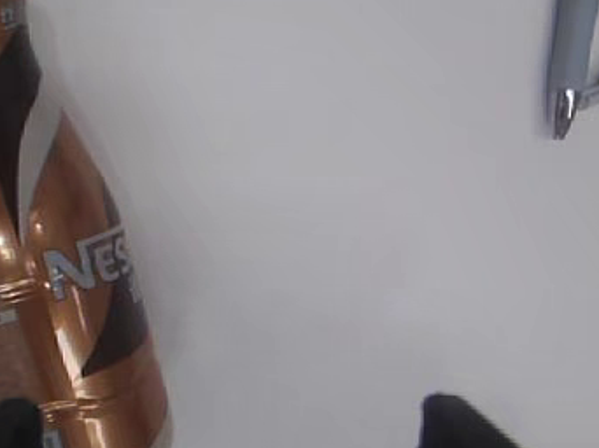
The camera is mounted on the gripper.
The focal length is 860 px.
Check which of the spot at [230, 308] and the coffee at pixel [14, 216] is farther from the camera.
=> spot at [230, 308]
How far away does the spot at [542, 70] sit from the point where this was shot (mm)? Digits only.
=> 298
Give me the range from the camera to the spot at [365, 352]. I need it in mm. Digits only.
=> 294
